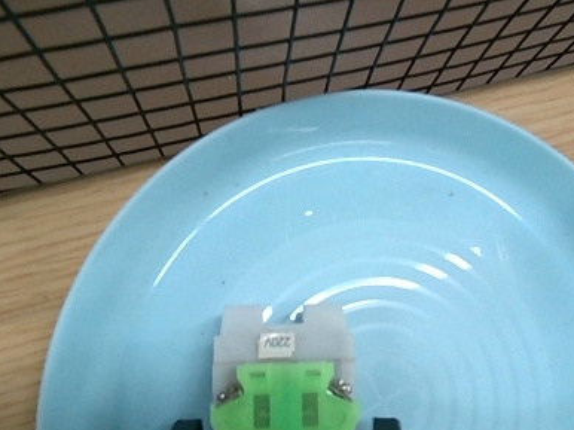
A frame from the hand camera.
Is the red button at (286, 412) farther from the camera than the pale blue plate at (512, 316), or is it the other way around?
The pale blue plate
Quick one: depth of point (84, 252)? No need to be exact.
18 cm
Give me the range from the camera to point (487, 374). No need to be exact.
17 cm
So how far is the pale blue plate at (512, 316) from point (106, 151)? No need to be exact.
14 cm
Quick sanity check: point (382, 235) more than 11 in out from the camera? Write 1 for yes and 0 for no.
0
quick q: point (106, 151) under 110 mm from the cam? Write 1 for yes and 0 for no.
0
